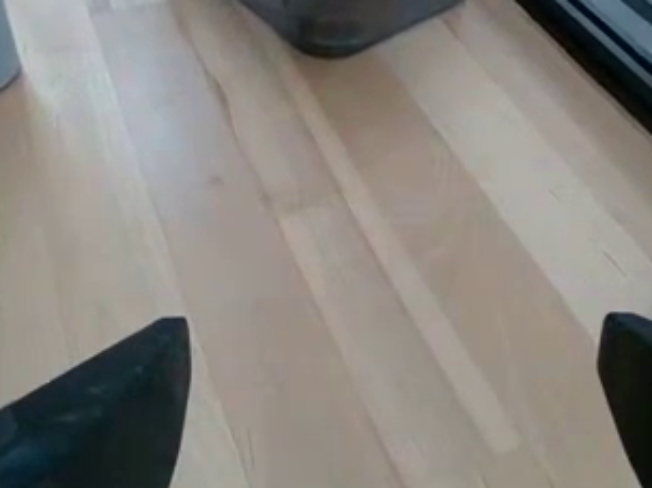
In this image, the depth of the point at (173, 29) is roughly 40.0 cm.
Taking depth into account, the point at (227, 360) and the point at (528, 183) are 16.3 cm apart.
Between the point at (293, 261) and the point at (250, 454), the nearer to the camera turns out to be the point at (250, 454).
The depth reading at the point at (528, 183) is 32.8 cm.
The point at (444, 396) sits 25.9 cm from the camera.
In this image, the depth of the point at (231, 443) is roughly 24.5 cm.
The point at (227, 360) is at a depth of 26.6 cm.
